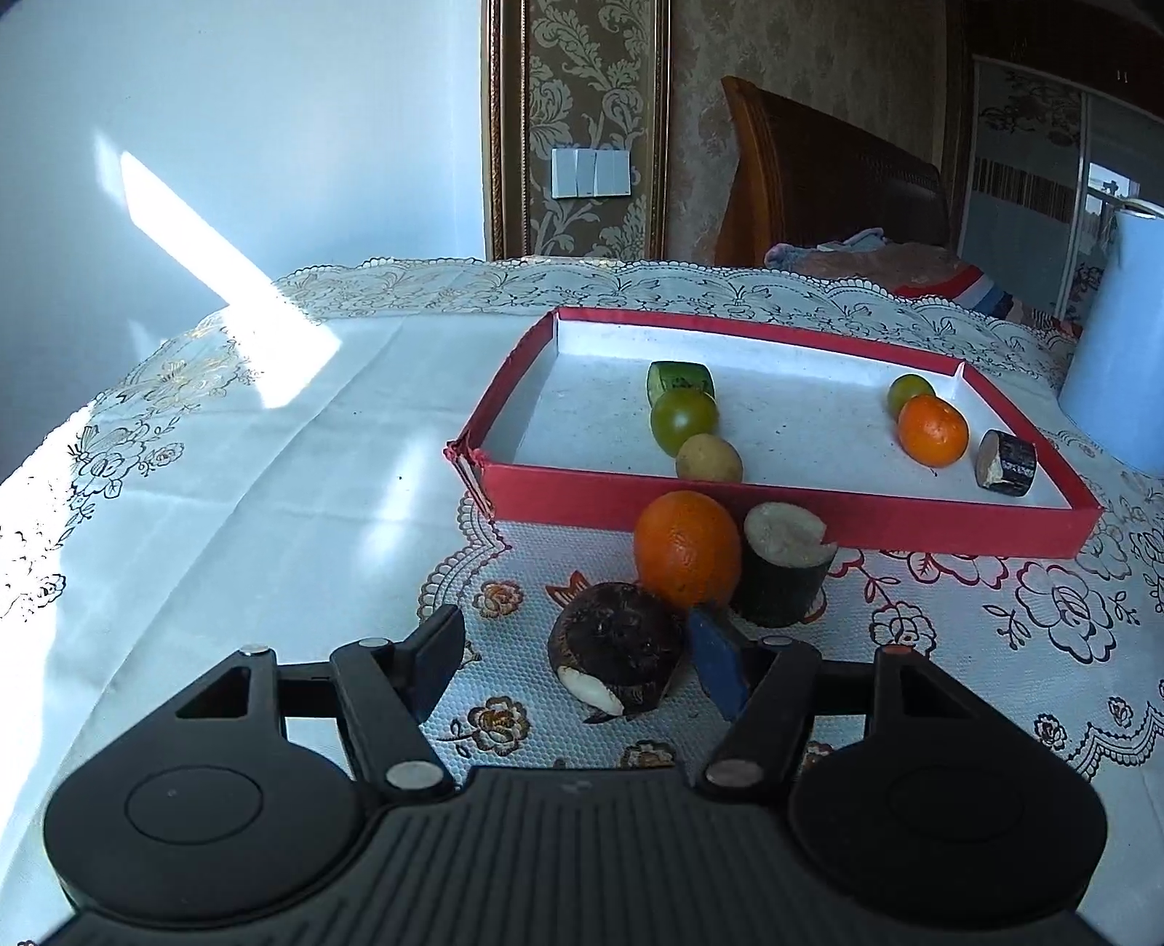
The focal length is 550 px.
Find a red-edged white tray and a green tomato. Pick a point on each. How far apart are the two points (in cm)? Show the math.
Red-edged white tray: at (555, 444), depth: about 27.4 cm
Green tomato: at (684, 412), depth: about 25.1 cm
Offset across the image: about 6.3 cm
Depth offset = 27.4 - 25.1 = 2.3 cm
Straight-line distance = sqrt(offset across the image^2 + depth offset^2) = sqrt(6.3^2 + 2.3^2) = 6.7 cm
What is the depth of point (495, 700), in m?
0.158
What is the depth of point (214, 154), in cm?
53.0
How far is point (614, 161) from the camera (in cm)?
85.5
